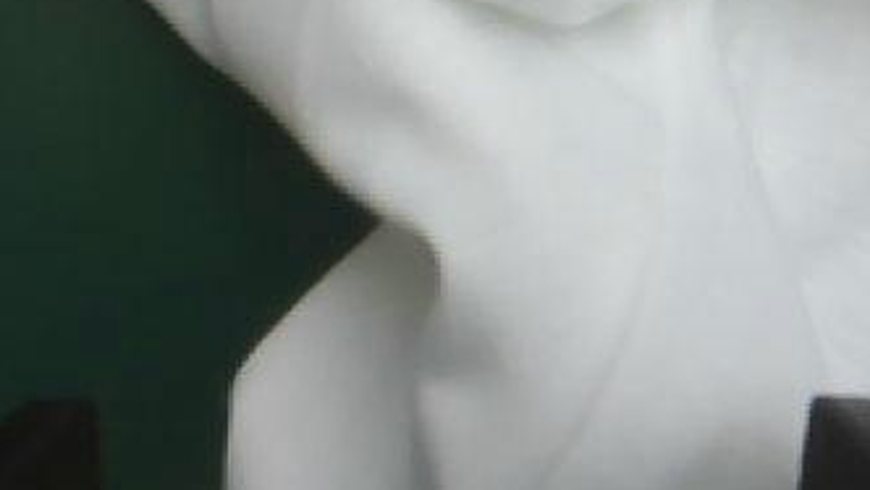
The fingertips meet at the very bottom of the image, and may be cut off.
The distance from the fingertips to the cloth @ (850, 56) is 4 in.
